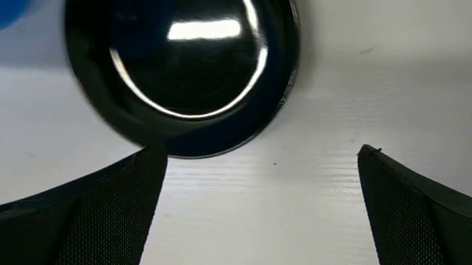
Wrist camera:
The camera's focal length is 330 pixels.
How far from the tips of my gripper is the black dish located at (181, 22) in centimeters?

10.4 cm.

